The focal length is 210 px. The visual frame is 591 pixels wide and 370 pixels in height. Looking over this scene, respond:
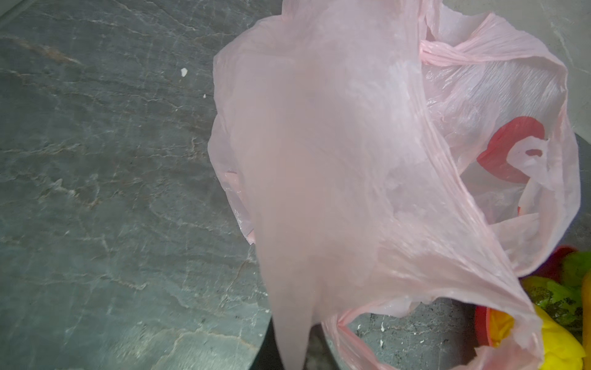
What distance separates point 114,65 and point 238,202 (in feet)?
0.606

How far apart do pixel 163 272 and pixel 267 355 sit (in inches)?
6.42

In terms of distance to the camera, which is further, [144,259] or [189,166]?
[189,166]

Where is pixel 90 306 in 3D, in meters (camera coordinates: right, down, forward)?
(-0.164, 0.097, 0.166)

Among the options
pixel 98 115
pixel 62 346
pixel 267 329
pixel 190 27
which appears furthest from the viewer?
pixel 190 27

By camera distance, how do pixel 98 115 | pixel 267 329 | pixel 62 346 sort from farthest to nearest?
pixel 98 115
pixel 62 346
pixel 267 329

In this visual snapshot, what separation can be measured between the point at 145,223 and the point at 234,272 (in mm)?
91

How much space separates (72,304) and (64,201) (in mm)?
79

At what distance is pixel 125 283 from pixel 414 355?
29.6 cm

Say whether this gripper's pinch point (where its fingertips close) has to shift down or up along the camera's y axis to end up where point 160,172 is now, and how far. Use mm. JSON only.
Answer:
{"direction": "up", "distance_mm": 55}

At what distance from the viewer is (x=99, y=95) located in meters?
0.204

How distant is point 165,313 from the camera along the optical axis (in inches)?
6.98

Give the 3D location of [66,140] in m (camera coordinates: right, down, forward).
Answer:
(-0.208, -0.030, 0.188)

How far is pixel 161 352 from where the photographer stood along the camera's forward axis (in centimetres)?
17.1

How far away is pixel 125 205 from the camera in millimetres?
188

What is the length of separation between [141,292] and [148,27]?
25.8 cm

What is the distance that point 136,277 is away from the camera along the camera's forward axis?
0.178 metres

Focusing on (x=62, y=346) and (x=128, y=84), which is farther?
(x=128, y=84)

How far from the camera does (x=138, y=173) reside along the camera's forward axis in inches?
7.76

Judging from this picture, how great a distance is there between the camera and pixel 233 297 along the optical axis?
19.3 centimetres

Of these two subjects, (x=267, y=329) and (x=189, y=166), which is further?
(x=189, y=166)

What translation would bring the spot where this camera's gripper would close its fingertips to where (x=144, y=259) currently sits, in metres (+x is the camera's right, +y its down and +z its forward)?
(-0.132, 0.017, 0.088)

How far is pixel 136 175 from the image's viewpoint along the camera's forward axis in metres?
0.196

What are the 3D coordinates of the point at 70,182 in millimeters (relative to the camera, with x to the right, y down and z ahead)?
(-197, 6, 181)

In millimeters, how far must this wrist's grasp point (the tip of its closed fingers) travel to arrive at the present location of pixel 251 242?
116

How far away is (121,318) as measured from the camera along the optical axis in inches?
6.65

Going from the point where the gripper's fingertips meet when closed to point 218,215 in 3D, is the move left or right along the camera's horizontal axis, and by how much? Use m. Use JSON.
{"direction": "left", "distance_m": 0.076}
